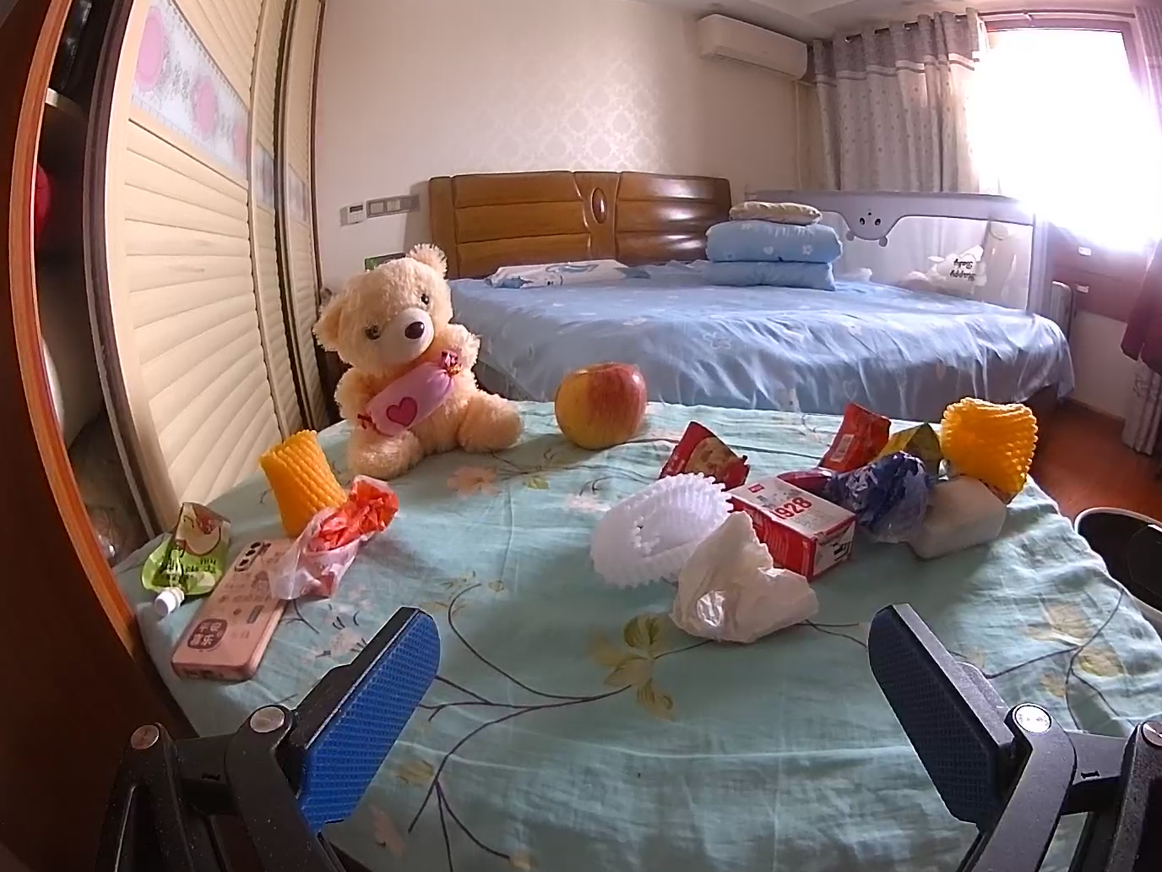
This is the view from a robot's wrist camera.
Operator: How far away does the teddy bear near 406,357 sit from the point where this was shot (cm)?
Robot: 43.1 cm.
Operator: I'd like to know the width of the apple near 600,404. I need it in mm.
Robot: Somewhere near 90 mm.
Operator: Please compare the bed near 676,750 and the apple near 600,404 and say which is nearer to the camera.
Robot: Looks like the bed.
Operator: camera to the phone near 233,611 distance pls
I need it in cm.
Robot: Roughly 25.6 cm.
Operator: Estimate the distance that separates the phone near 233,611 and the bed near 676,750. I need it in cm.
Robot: Looks like 29.6 cm.
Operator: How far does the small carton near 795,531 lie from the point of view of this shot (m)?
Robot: About 0.308 m from the camera.
